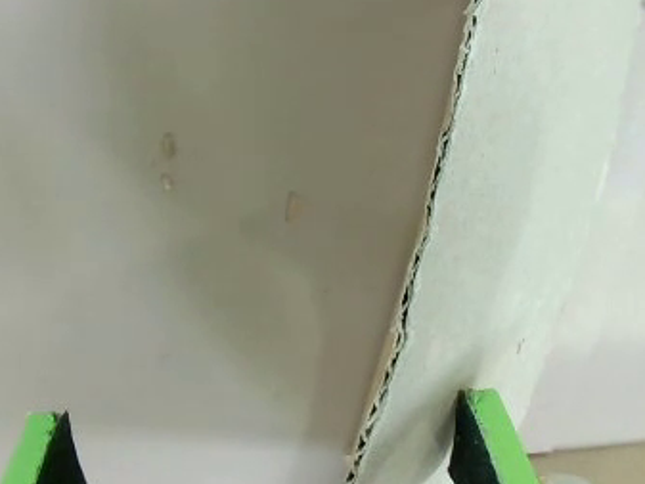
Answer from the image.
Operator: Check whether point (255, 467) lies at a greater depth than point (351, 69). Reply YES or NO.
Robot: YES
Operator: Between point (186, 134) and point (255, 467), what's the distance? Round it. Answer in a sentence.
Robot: Point (255, 467) lies at a distance from point (186, 134) of about 17 cm.
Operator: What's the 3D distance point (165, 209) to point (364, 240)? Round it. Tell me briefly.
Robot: Point (165, 209) and point (364, 240) are 9 cm apart.
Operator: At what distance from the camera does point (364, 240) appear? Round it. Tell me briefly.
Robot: The camera is separated from point (364, 240) by 30 cm.
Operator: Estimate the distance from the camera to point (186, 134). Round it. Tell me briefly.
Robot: Point (186, 134) lies at roughly 26 cm from the camera.
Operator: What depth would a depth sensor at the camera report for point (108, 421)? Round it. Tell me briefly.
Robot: The z-distance from the camera to point (108, 421) is 29 cm.
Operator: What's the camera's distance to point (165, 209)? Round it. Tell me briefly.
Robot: By my estimate, point (165, 209) is 27 cm from the camera.
